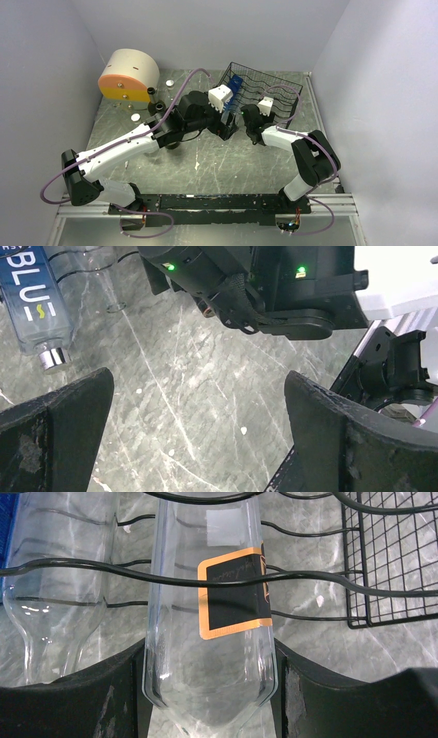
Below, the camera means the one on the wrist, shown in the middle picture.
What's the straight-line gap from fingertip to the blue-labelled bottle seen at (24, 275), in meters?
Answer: Approximately 0.304 meters.
